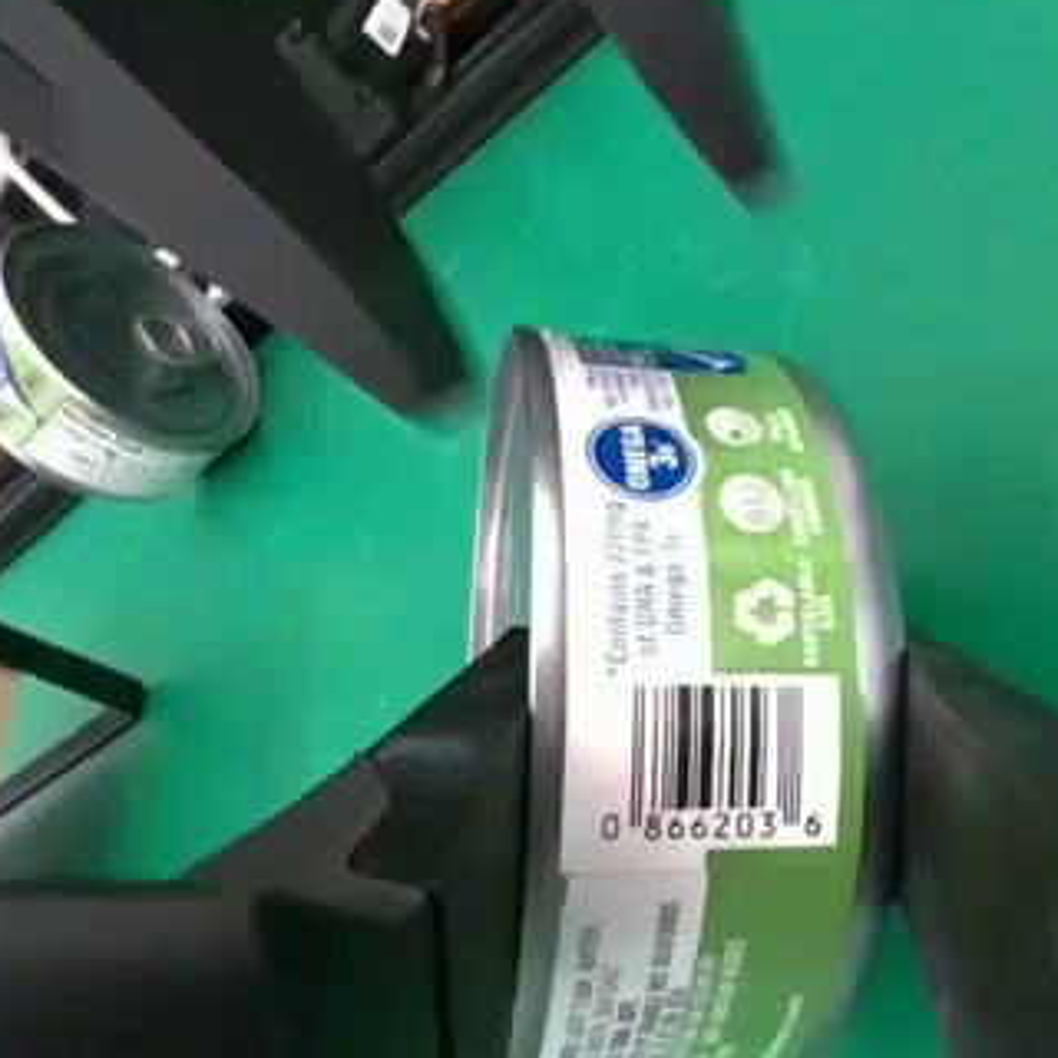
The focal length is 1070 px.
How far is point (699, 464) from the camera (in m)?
0.096
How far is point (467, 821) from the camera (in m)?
0.066
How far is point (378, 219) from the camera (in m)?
0.104
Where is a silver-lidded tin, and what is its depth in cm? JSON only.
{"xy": [679, 557], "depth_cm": 9.1}
